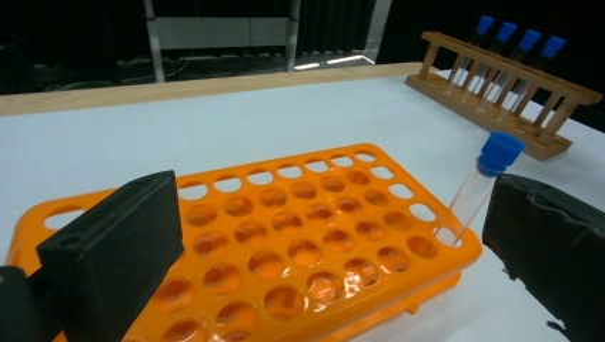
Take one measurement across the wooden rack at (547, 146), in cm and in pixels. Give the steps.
Real span ≈ 21.5 cm
Opposite edges: (421, 69), (563, 124)
Apparent span = √((563 − 421)² + (124 − 69)²) = 152 px
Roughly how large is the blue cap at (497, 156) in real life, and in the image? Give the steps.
Real span ≈ 2.3 cm
Opposite edges: (486, 176), (510, 136)
Apparent span = √((510 − 486)² + (176 − 136)²) = 47 px
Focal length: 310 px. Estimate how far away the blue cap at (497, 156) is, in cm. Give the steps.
Distance from the camera = focal length × real span ÷ apparent span = 310 × 2.3 ÷ 47 = 15.2 cm
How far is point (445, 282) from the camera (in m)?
0.195
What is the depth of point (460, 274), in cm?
20.0
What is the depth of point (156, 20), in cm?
145.9
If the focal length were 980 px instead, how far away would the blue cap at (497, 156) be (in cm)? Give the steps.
Distance from the camera = focal length × real span ÷ apparent span = 980 × 2.3 ÷ 47 = 48.0 cm
